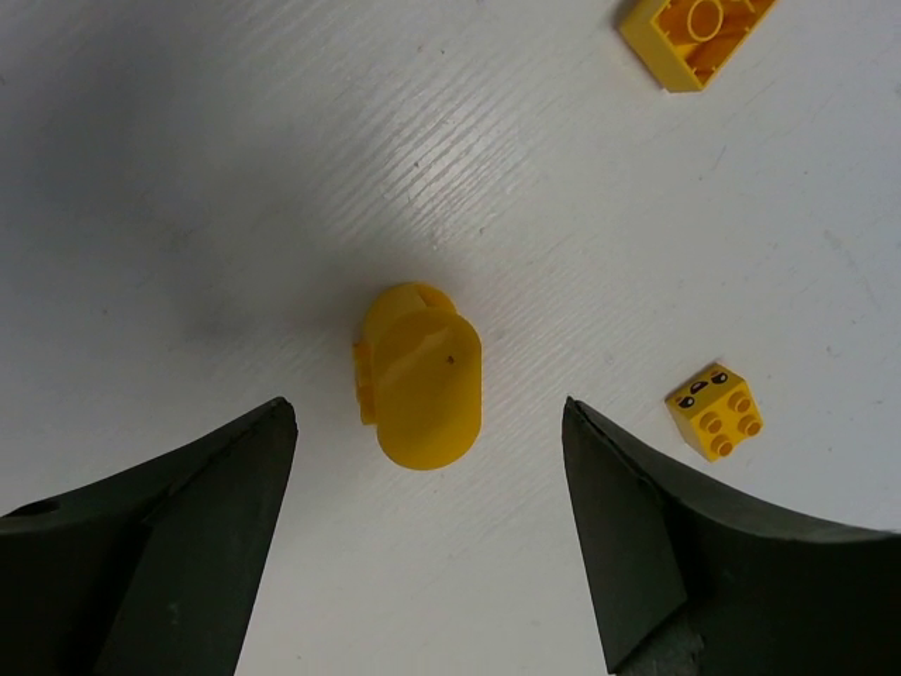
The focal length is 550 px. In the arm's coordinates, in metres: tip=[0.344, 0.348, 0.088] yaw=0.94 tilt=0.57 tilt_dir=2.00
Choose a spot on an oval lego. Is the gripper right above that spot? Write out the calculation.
Oval lego: pixel (418, 372)
Spot straight below the gripper: (397, 352)
Error right in the picture: about 0.006 m
Error up in the picture: about -0.009 m
Picture right, in the arm's axes = (cos(yaw), sin(yaw)) = (cos(0.94), sin(0.94)) = (0.590, 0.808)
Picture up, in the arm's axes = (-sin(yaw), cos(yaw)) = (-0.808, 0.590)
Move = error right * picture right + error up * picture up = 0.006 * (0.590, 0.808) + (-0.009) * (-0.808, 0.590) = (0.011, 0.000) m
New position = tip + move = (0.344, 0.348) + (0.011, 0.000) = (0.355, 0.348) m
Length of the move = sqrt(0.011^2 + 0.000^2) = 0.011 m
Lined up (within 0.02 m)? 0.011 < 0.02, so yes
